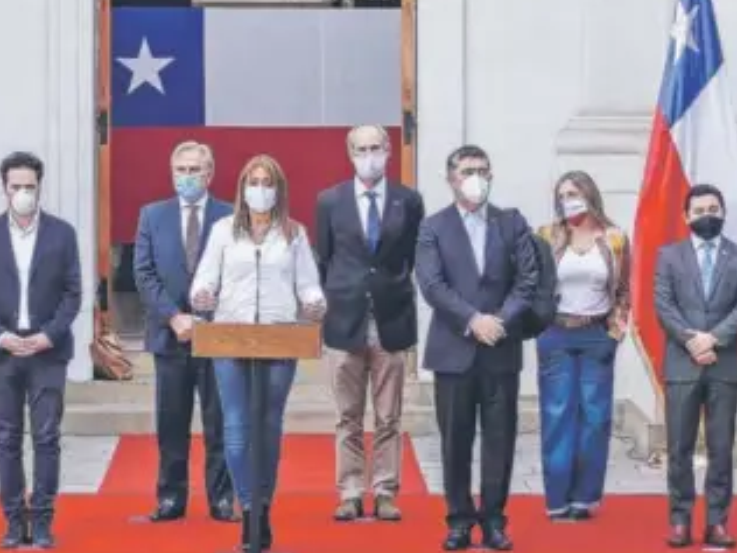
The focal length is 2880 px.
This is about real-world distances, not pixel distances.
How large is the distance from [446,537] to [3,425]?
75.3 inches

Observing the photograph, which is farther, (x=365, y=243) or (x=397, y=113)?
(x=397, y=113)

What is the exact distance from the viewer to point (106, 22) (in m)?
16.6

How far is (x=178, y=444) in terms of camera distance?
12874mm

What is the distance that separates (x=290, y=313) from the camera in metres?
11.8

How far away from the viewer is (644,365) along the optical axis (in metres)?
15.2

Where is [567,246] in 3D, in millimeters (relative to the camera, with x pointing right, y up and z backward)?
(880, 134, -12753)

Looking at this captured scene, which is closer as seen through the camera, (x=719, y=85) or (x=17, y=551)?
(x=17, y=551)

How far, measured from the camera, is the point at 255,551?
37.6ft

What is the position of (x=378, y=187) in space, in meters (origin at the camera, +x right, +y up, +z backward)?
(0.05, 0.39, -12.61)

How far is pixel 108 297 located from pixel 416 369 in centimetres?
185

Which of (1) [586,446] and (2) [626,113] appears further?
(2) [626,113]

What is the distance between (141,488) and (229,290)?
2589 mm

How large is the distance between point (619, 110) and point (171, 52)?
2.63 meters

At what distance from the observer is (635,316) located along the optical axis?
49.3 ft

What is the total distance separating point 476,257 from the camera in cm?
1199

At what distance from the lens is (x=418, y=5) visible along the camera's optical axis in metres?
16.6

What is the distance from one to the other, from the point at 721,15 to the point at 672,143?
3.40ft

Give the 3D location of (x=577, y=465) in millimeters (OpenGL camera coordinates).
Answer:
(936, -848, -12957)

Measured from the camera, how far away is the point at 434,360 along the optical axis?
1196 centimetres

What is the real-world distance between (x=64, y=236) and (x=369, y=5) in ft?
17.2
